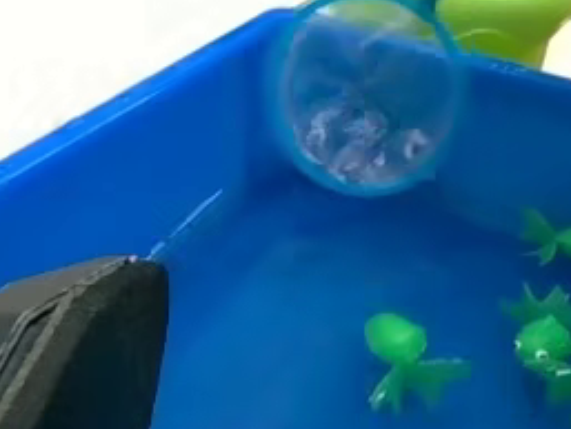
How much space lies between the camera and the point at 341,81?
34.1 cm

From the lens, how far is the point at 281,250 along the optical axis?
32.7 centimetres

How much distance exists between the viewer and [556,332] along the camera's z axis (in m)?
0.28

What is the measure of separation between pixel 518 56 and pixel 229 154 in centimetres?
12.2

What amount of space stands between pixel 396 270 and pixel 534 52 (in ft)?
0.36

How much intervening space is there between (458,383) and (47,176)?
0.13 meters

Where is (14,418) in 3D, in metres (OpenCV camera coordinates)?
(-0.019, 0.014, 0.065)

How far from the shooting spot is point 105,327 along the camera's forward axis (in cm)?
8.1

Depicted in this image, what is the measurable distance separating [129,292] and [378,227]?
26.2cm

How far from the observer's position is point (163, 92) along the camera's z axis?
0.29 m

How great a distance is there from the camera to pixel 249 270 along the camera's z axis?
0.32 m

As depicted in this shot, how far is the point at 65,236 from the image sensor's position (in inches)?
10.24

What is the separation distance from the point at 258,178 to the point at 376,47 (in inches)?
2.74

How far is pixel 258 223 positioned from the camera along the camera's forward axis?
13.36 inches

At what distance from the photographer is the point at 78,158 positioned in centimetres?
25.8

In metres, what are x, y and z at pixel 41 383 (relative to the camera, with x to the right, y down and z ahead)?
(-0.018, 0.013, 0.069)

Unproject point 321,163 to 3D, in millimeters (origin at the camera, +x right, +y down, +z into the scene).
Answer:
(15, -19, 338)
